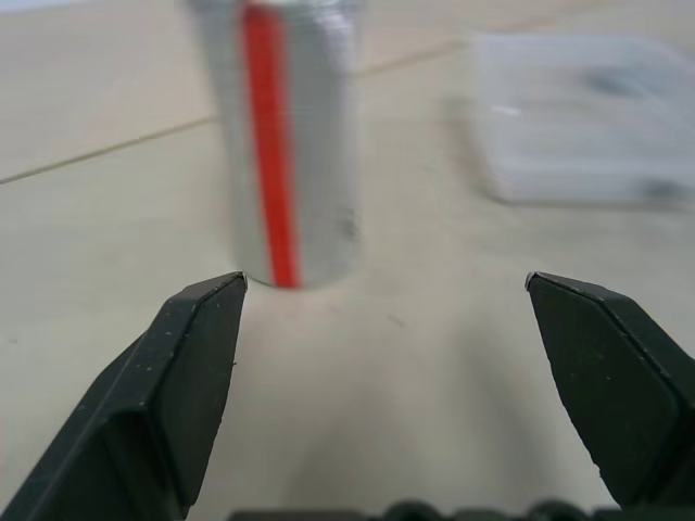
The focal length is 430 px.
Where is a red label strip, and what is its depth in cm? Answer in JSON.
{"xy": [264, 35], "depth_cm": 10.5}
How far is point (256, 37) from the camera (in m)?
0.105
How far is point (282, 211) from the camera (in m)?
0.135
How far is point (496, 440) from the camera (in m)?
0.113
